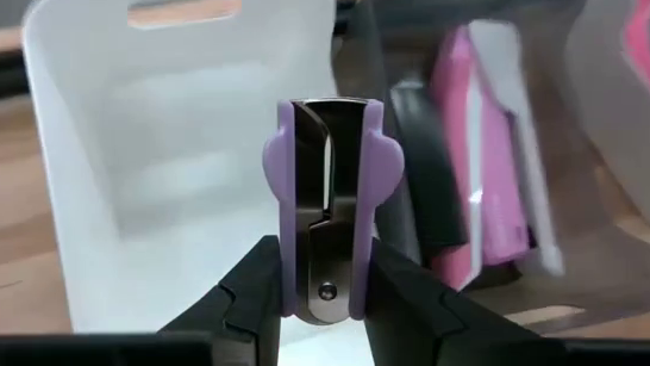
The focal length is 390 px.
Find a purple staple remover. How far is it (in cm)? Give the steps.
Position in the image: (331, 194)
Endpoints: (333, 99), (333, 322)
Span in pixels = 322 - 99 = 223 px
Real span ~ 5.1 cm
Distance from the camera = focal length * real span / span in pixels = 390 * 5.1 / 223 = 8.9 cm
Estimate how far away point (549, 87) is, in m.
0.300
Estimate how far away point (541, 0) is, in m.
0.239
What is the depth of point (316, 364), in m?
0.232
